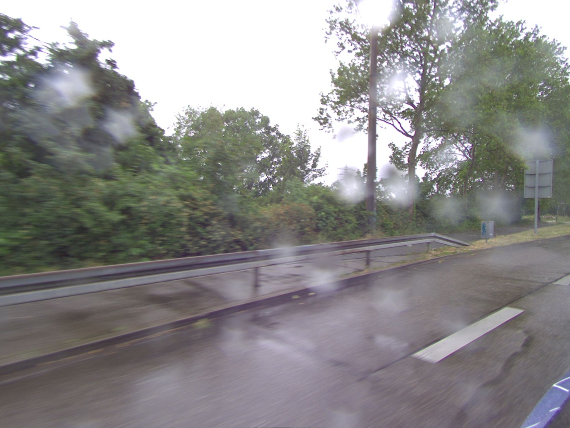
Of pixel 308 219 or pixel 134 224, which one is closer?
pixel 134 224

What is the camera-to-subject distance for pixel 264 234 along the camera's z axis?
11.0m

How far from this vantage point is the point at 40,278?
6.60 meters

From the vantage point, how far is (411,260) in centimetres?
987

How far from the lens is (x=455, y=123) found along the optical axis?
17366 millimetres

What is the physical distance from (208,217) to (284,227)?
2.98 m

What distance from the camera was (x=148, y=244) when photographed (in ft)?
26.7

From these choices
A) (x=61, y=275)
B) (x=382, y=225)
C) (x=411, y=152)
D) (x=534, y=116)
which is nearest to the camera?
(x=61, y=275)

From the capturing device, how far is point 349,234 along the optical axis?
14.6 m

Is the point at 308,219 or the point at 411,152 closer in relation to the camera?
the point at 308,219

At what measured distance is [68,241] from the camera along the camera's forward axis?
7.03 metres

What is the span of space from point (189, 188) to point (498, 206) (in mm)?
37245

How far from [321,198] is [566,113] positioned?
28.8 meters

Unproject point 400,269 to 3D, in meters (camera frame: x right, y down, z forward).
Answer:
(2.97, 1.36, 9.14)

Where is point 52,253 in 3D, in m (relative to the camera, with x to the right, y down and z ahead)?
(-4.65, 0.76, 7.03)

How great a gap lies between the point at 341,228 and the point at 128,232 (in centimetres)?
858

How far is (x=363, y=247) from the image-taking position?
9017mm

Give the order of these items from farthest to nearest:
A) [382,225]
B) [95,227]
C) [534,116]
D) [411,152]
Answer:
[534,116] > [411,152] > [382,225] > [95,227]

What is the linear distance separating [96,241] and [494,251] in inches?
525

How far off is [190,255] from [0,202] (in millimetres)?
4261

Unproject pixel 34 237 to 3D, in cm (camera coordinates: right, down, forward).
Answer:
(-484, 44, 678)

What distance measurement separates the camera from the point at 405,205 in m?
20.4

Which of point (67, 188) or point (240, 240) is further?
point (240, 240)
